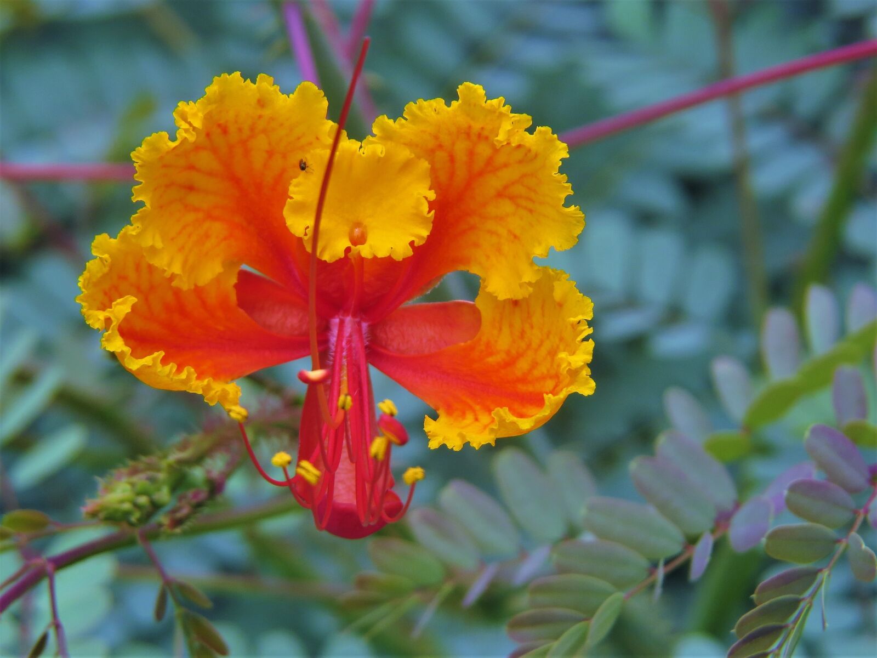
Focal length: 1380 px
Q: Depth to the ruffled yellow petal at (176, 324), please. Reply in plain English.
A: From where the picture was taken, the ruffled yellow petal at (176, 324) is about 140 mm away.
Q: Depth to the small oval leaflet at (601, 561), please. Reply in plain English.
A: From where the picture was taken, the small oval leaflet at (601, 561) is about 141 mm away.
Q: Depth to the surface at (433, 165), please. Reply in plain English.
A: From where the picture was taken, the surface at (433, 165) is about 138 mm away.
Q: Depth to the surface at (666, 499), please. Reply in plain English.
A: From where the picture was taken, the surface at (666, 499) is about 145 mm away.
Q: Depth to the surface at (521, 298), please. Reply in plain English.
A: From where the picture was taken, the surface at (521, 298) is about 140 mm away.
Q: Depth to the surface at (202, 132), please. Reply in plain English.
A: From where the picture was taken, the surface at (202, 132) is about 134 mm away.
